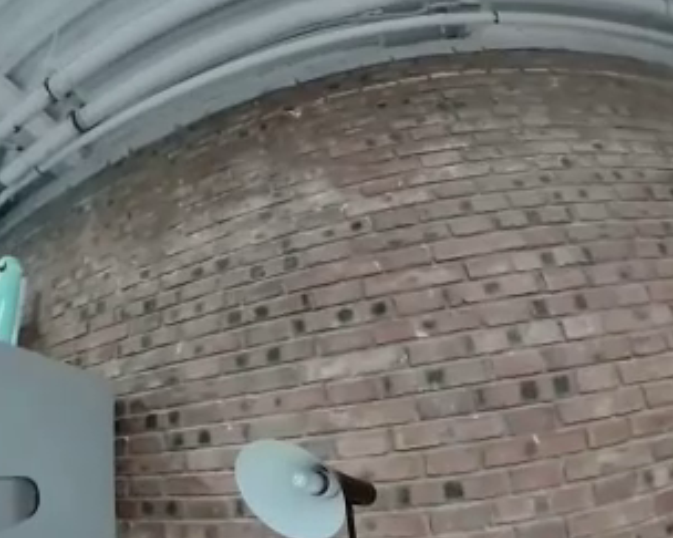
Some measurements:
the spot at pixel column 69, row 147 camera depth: 106.4 cm
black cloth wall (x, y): black cloth wall not found
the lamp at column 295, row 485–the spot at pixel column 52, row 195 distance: 166.6 cm
